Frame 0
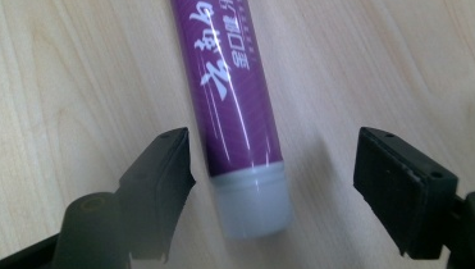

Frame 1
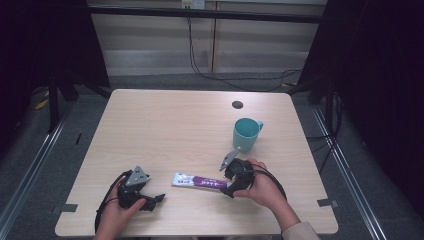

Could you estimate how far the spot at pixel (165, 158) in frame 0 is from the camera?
75 mm
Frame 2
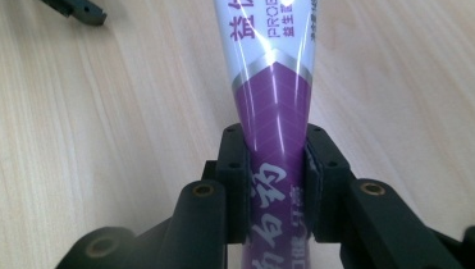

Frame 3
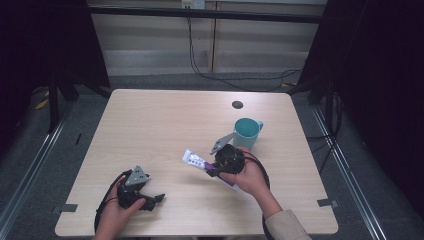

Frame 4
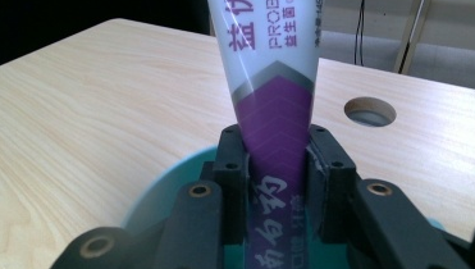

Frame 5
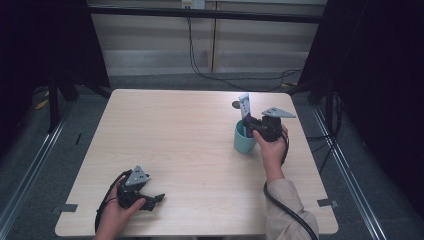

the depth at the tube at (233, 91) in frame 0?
97 mm
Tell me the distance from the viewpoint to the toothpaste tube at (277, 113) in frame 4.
78 mm
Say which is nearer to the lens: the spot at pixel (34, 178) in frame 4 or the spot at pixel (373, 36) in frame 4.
the spot at pixel (34, 178) in frame 4
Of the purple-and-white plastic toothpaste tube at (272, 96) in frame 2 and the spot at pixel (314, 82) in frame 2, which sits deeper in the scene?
the spot at pixel (314, 82) in frame 2
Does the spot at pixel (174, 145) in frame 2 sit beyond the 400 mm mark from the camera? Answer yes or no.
no
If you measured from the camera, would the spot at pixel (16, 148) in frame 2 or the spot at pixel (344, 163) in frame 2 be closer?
the spot at pixel (344, 163) in frame 2
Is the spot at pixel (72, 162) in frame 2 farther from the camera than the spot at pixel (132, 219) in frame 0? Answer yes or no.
yes
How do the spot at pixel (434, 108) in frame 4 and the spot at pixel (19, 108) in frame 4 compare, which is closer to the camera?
the spot at pixel (434, 108) in frame 4
